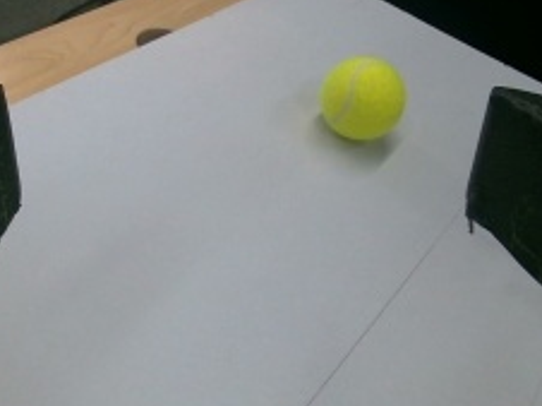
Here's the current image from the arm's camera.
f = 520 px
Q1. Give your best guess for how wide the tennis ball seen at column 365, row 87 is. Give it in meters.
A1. about 0.063 m

